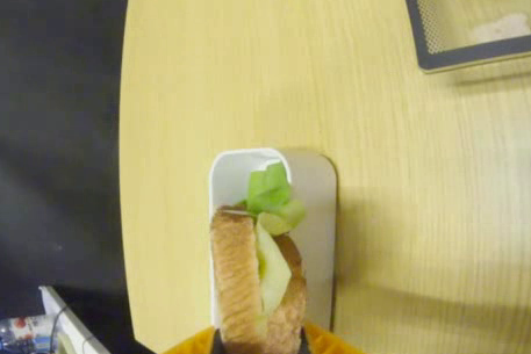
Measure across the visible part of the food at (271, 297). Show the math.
Real span ≈ 3.2 cm
Edges: (216, 299), (305, 296)
Span in pixels = √((305 - 216)² + (299 - 296)²) = 89 px
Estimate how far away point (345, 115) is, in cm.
23.5
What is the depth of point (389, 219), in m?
0.214
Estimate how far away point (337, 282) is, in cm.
23.9
